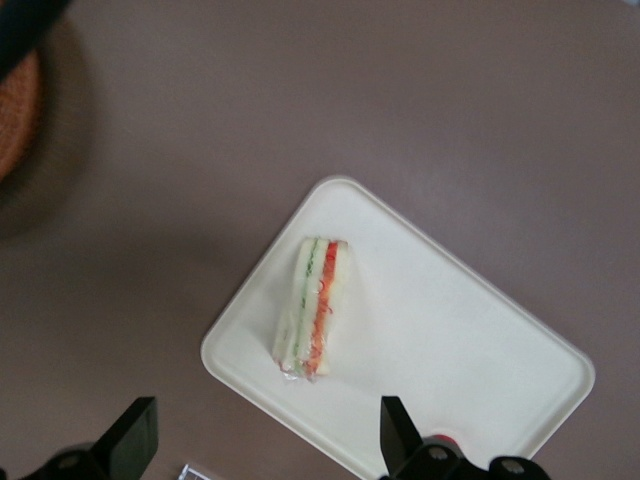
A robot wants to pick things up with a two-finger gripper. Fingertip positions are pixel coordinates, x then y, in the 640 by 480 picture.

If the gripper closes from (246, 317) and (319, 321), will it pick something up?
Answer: No

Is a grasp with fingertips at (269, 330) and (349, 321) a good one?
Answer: Yes

